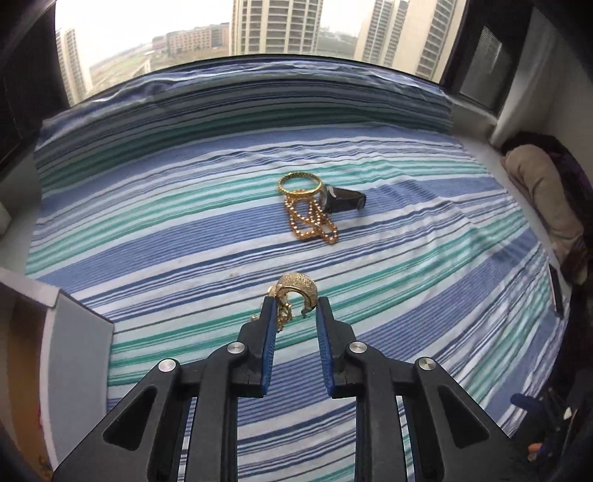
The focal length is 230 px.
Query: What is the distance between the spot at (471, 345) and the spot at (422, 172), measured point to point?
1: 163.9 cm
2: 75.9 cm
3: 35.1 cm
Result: 3
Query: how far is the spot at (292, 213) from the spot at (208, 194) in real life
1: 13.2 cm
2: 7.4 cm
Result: 1
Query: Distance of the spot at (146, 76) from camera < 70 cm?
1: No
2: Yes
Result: 2
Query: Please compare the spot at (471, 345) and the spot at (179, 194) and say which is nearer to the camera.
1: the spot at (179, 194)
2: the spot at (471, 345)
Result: 2
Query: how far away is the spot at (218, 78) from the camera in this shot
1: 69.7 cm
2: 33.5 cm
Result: 2
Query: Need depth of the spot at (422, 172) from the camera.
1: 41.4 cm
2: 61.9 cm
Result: 1
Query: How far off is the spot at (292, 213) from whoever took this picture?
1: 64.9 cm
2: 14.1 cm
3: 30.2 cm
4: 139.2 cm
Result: 3
